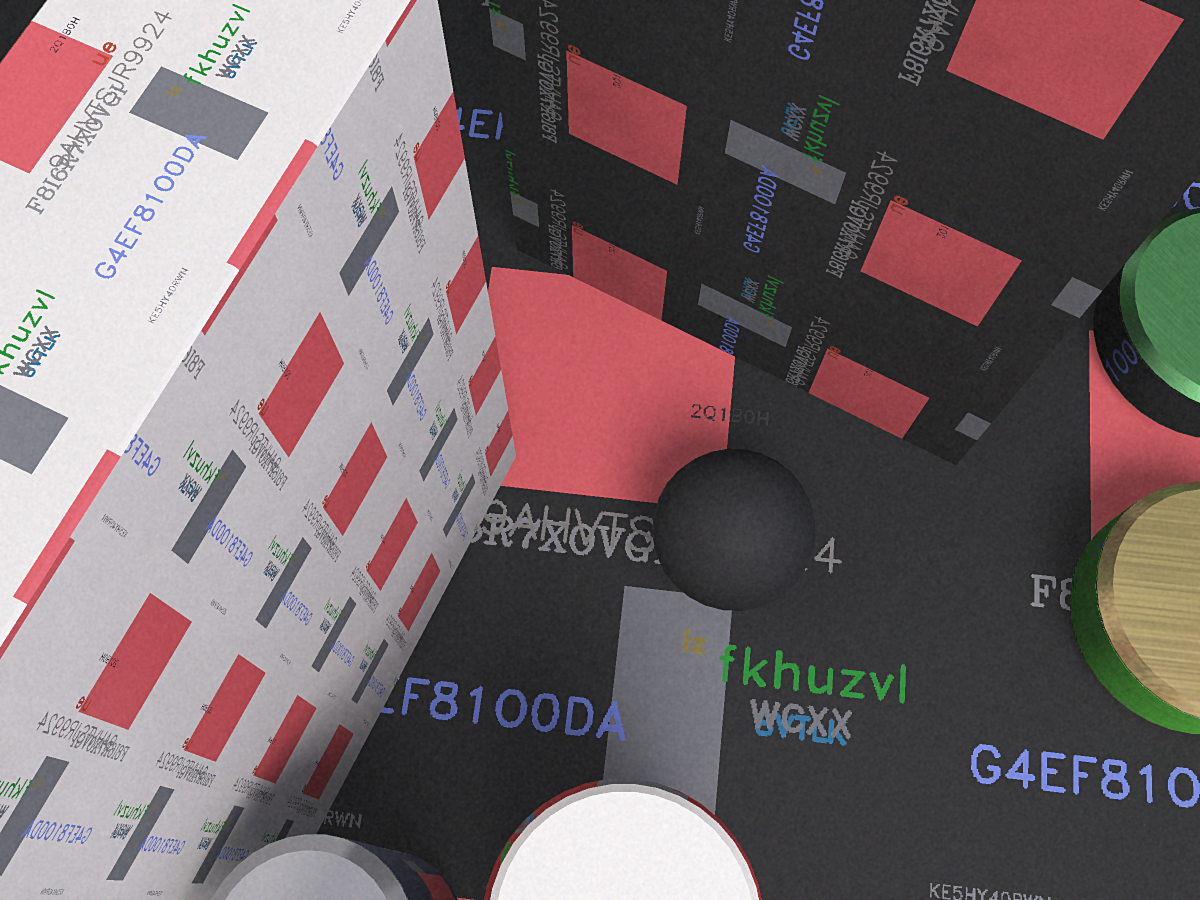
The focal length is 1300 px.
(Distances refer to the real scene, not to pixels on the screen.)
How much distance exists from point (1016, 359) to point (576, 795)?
197 millimetres

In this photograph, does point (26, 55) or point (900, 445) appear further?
point (900, 445)

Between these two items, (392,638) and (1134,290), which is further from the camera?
(1134,290)

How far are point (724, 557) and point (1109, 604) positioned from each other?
0.134 meters

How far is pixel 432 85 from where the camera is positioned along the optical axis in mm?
258

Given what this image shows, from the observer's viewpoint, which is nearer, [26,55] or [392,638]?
[26,55]

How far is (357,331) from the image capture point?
278 millimetres

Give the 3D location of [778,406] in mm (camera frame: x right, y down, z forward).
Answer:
(69, -17, 501)

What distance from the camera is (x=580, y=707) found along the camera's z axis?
46.3cm

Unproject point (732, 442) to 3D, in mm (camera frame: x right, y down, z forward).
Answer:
(51, -3, 496)

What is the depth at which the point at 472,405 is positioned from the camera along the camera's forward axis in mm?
398

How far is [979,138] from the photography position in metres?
0.322

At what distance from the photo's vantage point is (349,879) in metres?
0.316

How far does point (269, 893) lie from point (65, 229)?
0.176m

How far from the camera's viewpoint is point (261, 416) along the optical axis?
0.249m

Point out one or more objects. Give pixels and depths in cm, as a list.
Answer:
- ball (734, 529): 42.7 cm

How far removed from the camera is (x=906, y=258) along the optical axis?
38.6 centimetres

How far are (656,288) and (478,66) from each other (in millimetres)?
140
